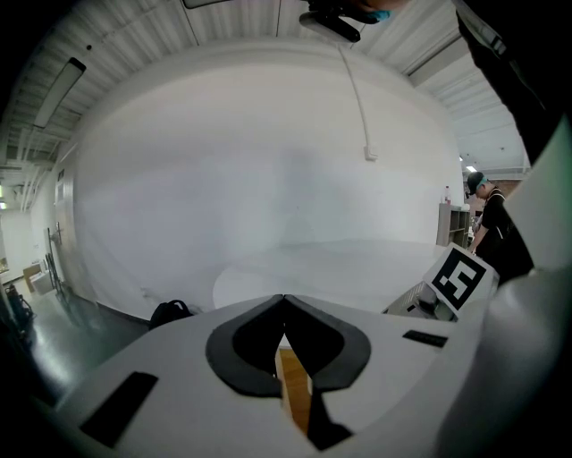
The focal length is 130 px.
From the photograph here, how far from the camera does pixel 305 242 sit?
67.0 cm

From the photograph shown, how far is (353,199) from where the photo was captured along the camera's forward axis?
2.141ft

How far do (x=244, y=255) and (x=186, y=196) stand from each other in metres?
0.425

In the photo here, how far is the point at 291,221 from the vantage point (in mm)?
649

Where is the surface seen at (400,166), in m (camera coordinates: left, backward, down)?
(-0.723, -0.647, -0.388)

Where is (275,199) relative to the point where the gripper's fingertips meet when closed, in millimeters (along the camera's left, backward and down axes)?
(52, -517, -190)

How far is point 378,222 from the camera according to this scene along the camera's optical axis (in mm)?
680

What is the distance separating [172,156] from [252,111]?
483 mm

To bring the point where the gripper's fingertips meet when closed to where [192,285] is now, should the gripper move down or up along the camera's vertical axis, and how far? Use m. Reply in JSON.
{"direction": "down", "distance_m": 0.281}

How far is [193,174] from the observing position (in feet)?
1.878

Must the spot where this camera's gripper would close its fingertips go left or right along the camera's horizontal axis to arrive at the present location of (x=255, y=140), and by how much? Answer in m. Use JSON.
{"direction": "left", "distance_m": 0.152}

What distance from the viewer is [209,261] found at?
65.1 cm

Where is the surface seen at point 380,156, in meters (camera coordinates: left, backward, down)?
(-0.547, -0.629, -0.414)

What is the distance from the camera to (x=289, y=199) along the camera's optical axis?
0.631 metres

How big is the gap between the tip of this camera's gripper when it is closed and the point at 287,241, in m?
0.553

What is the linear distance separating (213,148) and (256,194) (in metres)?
0.326

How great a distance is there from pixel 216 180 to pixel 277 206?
12.64 inches

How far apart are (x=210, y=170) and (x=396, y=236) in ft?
3.643

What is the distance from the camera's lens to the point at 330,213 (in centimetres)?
65.5

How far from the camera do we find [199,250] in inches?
25.12

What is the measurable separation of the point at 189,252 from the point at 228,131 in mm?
661

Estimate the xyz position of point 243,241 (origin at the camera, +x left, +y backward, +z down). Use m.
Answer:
(0.204, -0.647, 0.064)
